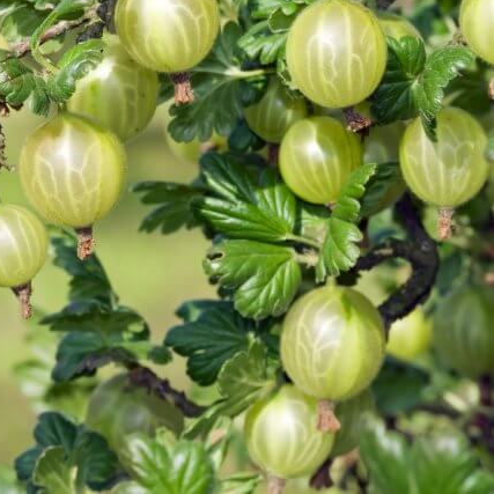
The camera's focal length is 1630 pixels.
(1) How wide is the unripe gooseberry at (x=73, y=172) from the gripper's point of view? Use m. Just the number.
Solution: 0.019
